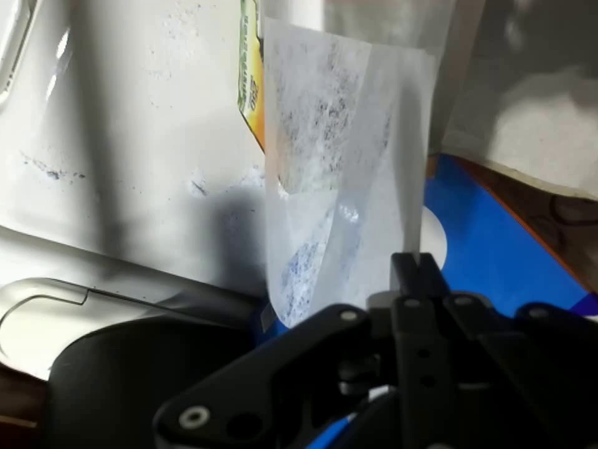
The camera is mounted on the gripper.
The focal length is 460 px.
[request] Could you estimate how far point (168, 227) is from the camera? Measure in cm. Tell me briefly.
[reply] It's 43.7 centimeters away.
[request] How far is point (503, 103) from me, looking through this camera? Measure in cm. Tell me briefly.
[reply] It's 28.0 centimeters away.
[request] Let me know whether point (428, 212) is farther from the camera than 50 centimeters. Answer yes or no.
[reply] No.
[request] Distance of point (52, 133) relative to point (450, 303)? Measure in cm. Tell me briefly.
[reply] Around 34.4 centimeters.
